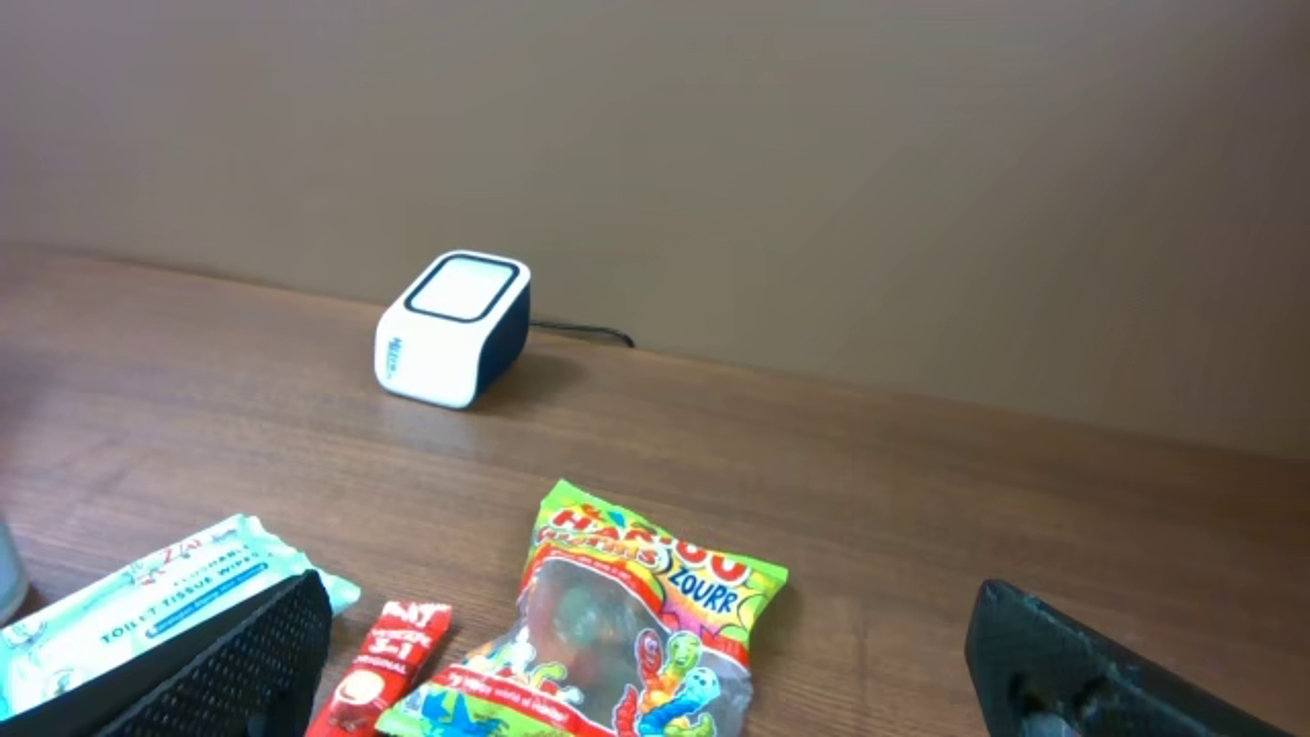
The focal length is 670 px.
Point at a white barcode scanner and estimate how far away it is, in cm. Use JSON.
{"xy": [453, 328], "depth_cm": 49.3}
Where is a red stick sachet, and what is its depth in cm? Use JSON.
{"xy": [412, 625], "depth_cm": 30.6}
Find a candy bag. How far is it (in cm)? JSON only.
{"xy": [621, 664], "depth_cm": 27.6}
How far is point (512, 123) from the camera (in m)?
0.58
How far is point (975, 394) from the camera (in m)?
0.61
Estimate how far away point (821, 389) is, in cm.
60.3
